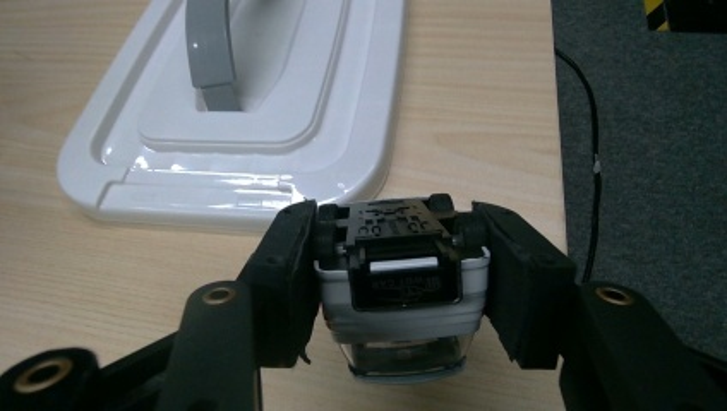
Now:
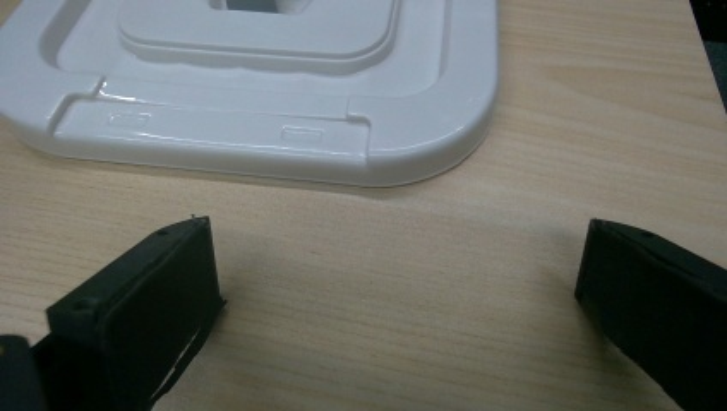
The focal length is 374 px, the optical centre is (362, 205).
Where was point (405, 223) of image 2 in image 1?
hidden
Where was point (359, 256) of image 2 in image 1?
hidden
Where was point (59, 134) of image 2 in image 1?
[102, 207]
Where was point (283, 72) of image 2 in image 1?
[243, 154]
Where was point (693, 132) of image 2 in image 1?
[533, 180]
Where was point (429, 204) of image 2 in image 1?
hidden
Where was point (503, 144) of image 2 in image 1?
[391, 197]
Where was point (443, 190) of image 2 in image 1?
hidden
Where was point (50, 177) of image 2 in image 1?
[98, 234]
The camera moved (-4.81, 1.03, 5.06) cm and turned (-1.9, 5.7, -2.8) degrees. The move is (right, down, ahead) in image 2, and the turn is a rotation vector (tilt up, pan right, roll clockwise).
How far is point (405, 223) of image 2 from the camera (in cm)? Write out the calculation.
In image 1: hidden, so can't triangulate
Estimated depth ≈ 10.6 cm
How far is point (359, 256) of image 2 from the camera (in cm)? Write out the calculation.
In image 1: hidden, so can't triangulate
Estimated depth ≈ 10.2 cm
